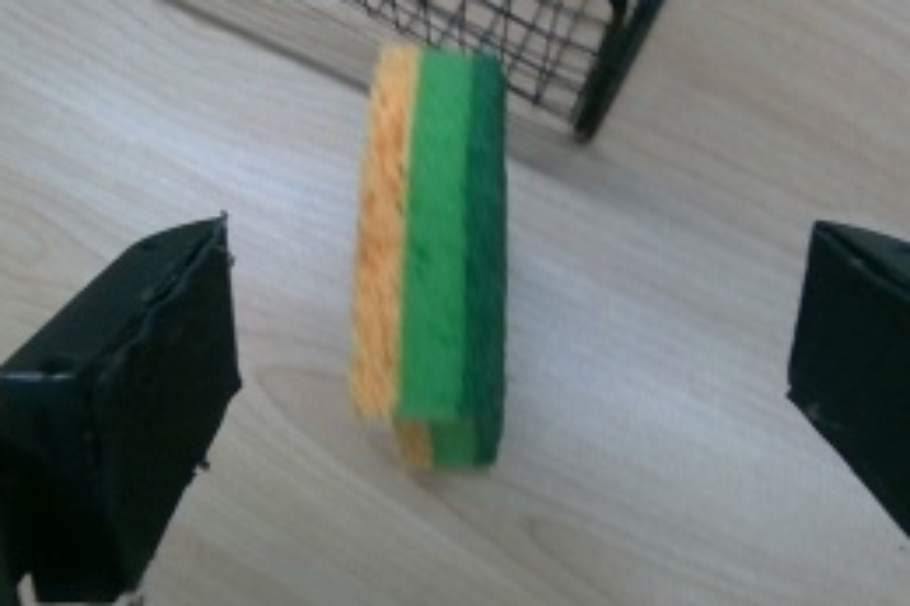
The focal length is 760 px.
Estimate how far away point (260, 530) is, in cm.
21.4
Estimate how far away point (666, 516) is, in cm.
21.2
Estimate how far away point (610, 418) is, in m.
0.221
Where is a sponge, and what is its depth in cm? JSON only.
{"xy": [428, 250], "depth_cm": 13.5}
